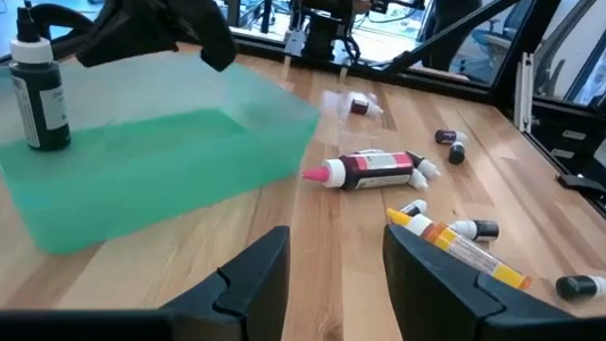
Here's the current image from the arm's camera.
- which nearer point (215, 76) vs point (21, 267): point (21, 267)
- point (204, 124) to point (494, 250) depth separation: 0.105 m
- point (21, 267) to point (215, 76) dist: 0.295 m
